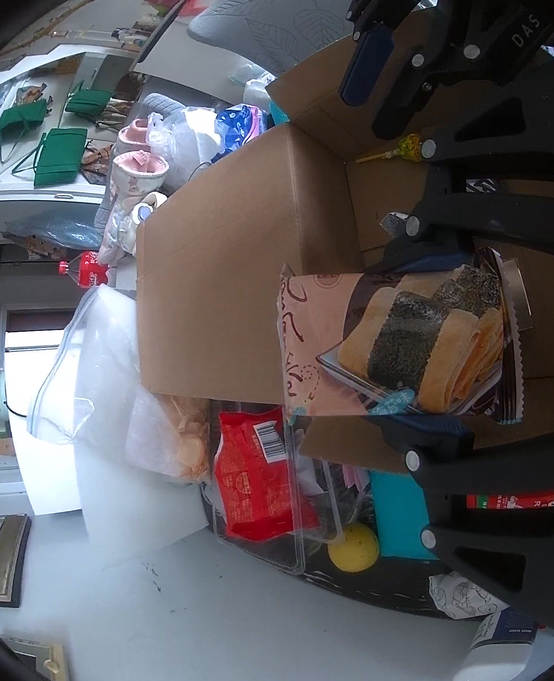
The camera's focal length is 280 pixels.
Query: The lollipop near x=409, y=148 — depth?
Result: Depth: 6.8 inches.
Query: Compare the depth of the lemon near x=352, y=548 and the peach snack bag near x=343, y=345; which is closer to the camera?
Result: The peach snack bag, I think.
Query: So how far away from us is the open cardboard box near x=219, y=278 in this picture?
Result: Close to 8.6 inches.
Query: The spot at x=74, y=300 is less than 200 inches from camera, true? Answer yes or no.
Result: yes
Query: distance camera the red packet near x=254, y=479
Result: That's 9.8 inches.
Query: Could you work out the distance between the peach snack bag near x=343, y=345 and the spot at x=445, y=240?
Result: 1.9 inches
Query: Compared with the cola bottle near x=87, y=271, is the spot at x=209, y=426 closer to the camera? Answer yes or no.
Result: yes
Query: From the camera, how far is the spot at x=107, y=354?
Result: Somewhere near 10.9 inches.
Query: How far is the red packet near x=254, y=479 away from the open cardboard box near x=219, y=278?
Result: Somewhere around 7.6 inches.
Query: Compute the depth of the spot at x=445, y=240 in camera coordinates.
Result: 2.5 inches from the camera.
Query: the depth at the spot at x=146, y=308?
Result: The spot at x=146, y=308 sits about 12.0 inches away.
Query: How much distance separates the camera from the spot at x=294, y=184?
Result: Roughly 6.9 inches from the viewpoint.
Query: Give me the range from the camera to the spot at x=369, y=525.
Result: I'd estimate 8.9 inches.
